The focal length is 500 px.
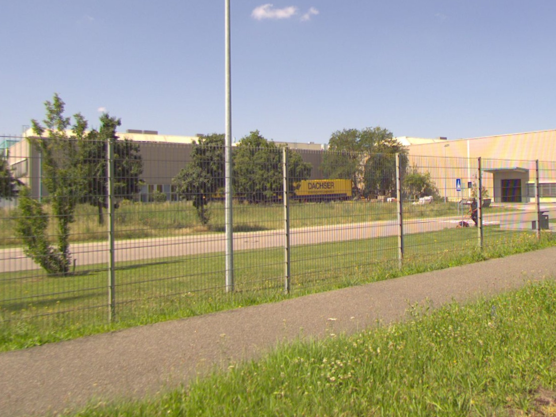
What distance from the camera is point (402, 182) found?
8779mm

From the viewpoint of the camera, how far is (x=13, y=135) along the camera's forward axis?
17.3 feet

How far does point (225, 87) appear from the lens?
988 centimetres

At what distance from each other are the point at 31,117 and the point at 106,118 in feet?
69.6

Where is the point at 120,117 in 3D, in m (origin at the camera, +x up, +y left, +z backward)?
(5.84, 10.34, -33.38)

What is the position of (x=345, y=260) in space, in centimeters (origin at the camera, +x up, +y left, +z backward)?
(-143, -196, -1436)

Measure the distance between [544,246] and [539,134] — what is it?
68825mm

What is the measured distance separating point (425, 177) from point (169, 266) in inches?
309

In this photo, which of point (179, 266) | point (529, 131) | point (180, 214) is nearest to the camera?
point (179, 266)

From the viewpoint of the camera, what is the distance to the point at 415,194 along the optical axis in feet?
29.5

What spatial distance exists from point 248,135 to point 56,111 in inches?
1886

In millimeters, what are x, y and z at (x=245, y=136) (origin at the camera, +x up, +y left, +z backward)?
(8564, 3887, -61304)

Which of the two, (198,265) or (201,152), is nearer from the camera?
(198,265)

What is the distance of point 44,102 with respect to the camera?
13.8 m

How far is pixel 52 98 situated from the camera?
1378 centimetres

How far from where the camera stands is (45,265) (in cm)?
1351

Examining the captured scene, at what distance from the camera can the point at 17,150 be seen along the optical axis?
5.31 m

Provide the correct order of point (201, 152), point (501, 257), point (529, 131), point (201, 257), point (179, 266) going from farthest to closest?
1. point (529, 131)
2. point (201, 152)
3. point (201, 257)
4. point (179, 266)
5. point (501, 257)

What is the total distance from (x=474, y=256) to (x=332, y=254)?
7318 millimetres

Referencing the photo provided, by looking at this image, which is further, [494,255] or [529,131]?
[529,131]

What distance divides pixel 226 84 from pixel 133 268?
6.37m

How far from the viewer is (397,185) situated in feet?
28.1

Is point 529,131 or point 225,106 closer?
point 225,106
